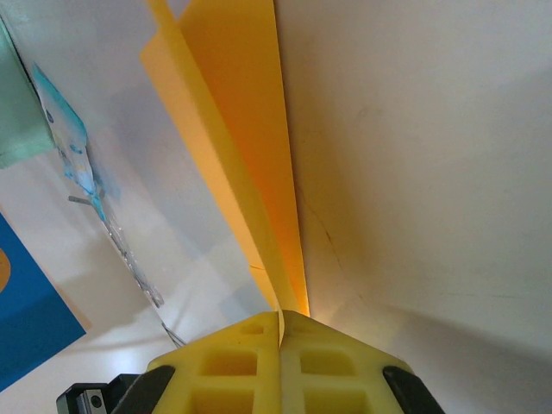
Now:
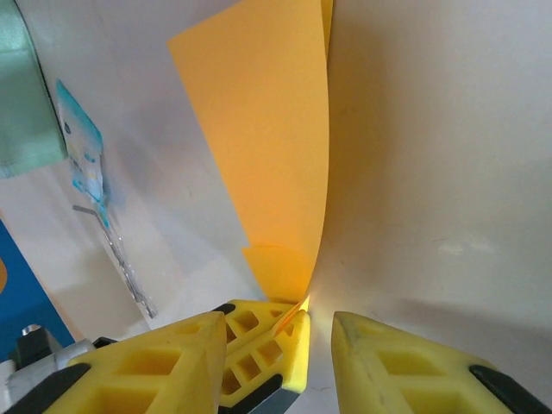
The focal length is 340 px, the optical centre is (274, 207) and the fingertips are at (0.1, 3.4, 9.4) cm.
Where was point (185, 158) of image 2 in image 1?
[168, 153]
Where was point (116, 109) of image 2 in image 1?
[93, 97]
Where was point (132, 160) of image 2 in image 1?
[117, 153]
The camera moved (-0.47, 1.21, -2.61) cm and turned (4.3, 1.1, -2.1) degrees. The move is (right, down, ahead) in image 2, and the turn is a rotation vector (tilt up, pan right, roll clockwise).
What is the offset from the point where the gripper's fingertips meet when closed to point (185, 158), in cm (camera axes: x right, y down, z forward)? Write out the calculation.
Match in image 1: (168, 153)
Lens distortion: small
Corrected for the turn = (168, 153) rotated by (-4.3, -1.1, 2.1) degrees = (163, 175)
Shift in x = 163 - 185 = -22 px
Pixels from centre = 163 - 274 = -111 px
Depth = (focal length * move right - pixels from centre * move ahead) / shift = (340 * (-0.47) - (-111) * (-2.61)) / (-22) = (-159.8 - 289.71) / (-22) = -449.51 / (-22) = 20.4 cm
Right of the camera = (x - centre x) * depth / focal length = (185 - 274) * 20.4 / 340 = -5.3 cm
Down from the camera = (y - centre y) * depth / focal length = (158 - 207) * 20.4 / 340 = -2.9 cm
From the fingertips = (right, down, depth) - fingertips = (-5.3, -2.9, 20.4) - (0.1, 3.4, 9.4) = (-5.4, -6.3, 11.0) cm
Between the fingers? no
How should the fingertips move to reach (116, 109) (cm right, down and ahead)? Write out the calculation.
Match in image 1: (93, 97)
Lens distortion: small
Corrected for the turn = (93, 97) rotated by (-4.3, -1.1, 2.1) degrees = (92, 117)
Shift in x = 92 - 116 = -24 px
Pixels from centre = 92 - 274 = -182 px
Depth = (focal length * move right - pixels from centre * move ahead) / shift = (340 * (-0.47) - (-182) * (-2.61)) / (-24) = (-159.8 - 475.02) / (-24) = -634.82 / (-24) = 26.5 cm
Right of the camera = (x - centre x) * depth / focal length = (116 - 274) * 26.5 / 340 = -12.3 cm
Down from the camera = (y - centre y) * depth / focal length = (109 - 207) * 26.5 / 340 = -7.6 cm
From the fingertips = (right, down, depth) - fingertips = (-12.3, -7.6, 26.5) - (0.1, 3.4, 9.4) = (-12.4, -11.0, 17.1) cm
Between the fingers? no
